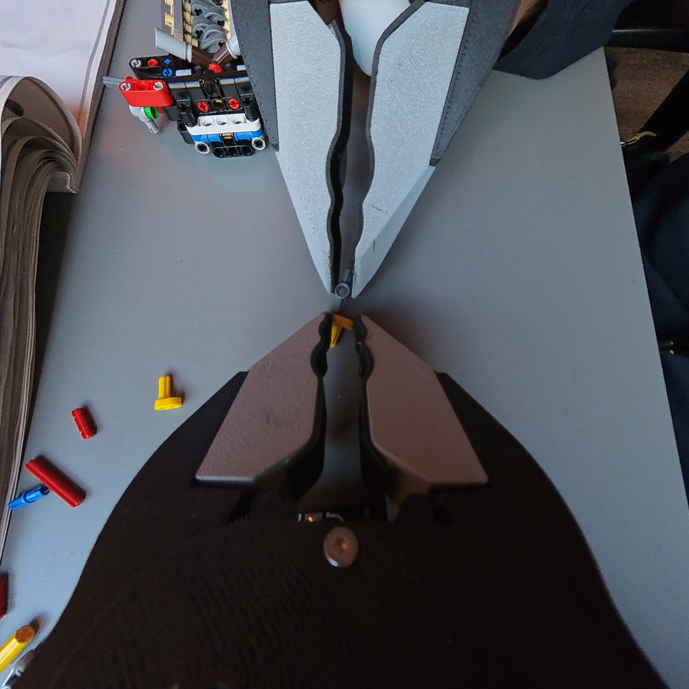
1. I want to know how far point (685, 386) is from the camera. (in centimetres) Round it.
17cm.
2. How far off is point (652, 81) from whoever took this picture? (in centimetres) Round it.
106cm.
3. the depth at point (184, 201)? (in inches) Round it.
7in.
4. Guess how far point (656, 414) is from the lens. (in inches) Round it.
6in.
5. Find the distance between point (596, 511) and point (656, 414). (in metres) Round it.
0.06m.
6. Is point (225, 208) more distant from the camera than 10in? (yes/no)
No.
